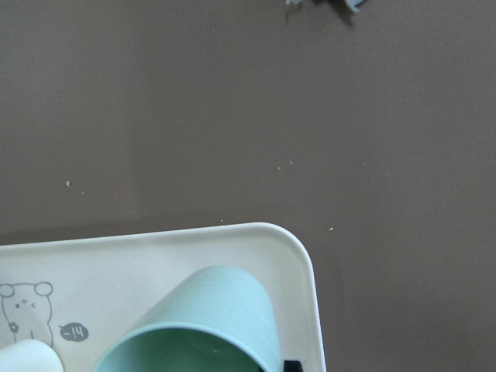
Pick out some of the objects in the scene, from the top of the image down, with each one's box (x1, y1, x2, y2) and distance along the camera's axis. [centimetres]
1. white tray: [0, 223, 326, 372]; 29.2 cm
2. light blue cup: [94, 266, 283, 372]; 15.9 cm

